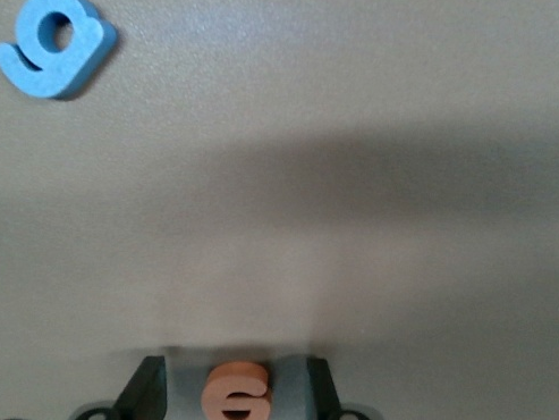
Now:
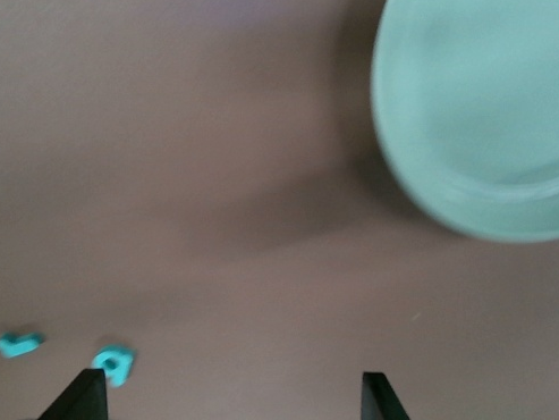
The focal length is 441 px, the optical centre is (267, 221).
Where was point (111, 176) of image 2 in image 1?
[351, 209]
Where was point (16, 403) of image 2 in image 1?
out of view
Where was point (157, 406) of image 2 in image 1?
out of view
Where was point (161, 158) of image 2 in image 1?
[452, 195]
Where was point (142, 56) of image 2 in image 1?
[492, 6]
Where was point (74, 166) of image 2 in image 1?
[293, 178]
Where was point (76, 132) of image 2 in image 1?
[322, 119]
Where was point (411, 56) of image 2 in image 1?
out of view
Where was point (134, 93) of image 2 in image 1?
[450, 70]
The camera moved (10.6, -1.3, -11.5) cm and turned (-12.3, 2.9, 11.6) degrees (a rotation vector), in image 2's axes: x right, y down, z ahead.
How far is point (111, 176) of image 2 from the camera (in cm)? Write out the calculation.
In image 1: (351, 209)
Lens distortion: small
Without the rotation = (351, 209) rotated by (12.3, -2.9, -11.6) degrees = (317, 98)
Disparity in x = 317 - 111 = 206 px
Pixels from centre = 317 - 267 = 50 px
Depth = (focal length * move right - pixels from centre * move ahead) / disparity = (441 * 10.6 - 50 * (-11.5)) / 206 = (4674.6 - (-575)) / 206 = 5249.6 / 206 = 25.5 cm
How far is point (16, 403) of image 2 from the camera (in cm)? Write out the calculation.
In image 1: out of view, so can't triangulate
Depth ~ 33.8 cm
